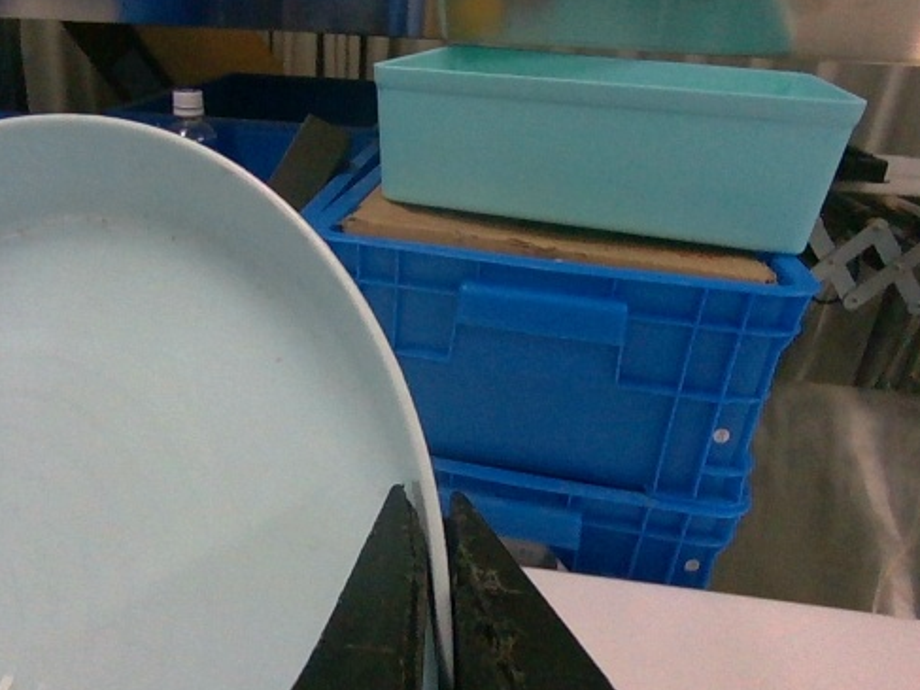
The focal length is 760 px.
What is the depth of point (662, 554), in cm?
53.4
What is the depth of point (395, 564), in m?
0.081
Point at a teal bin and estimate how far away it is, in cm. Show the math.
Position in the image: (711, 155)
Edges: (381, 130), (835, 166)
Size in pixels = √((835 − 381)² + (166 − 130)²) = 455 px
Real size ≈ 29.9 cm
Depth = focal length × real size ÷ size in pixels = 760 × 29.9 ÷ 455 = 49.9 cm
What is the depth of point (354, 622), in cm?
7.4
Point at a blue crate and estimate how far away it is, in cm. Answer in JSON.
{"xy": [614, 534], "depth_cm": 53.4}
